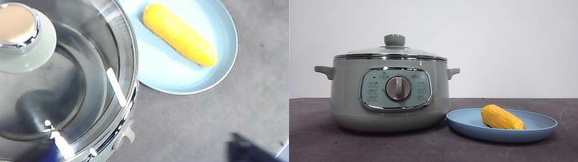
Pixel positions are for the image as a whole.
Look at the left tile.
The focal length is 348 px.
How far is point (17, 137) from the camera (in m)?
0.42
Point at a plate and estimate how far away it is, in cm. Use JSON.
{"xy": [157, 71], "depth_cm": 51.8}
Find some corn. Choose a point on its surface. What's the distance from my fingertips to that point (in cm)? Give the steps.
Where the fingertips would meet: pixel (143, 145), depth ≈ 13.3 cm
Corn: pixel (181, 34), depth ≈ 51.4 cm
Forward = object depth − fingertip depth = 51.4 − 13.3 = 38.1 cm
Right of the fingertips ≈ 5.5 cm
Down from the fingertips ≈ -8.6 cm
Straight-line distance = √(forward² + right² + down²) = √(38.1² + 5.5² + (-8.6)²) = 39.4 cm
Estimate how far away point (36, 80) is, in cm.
44.9
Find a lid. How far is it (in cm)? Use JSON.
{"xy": [11, 56], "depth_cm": 31.6}
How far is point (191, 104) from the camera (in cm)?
51.3
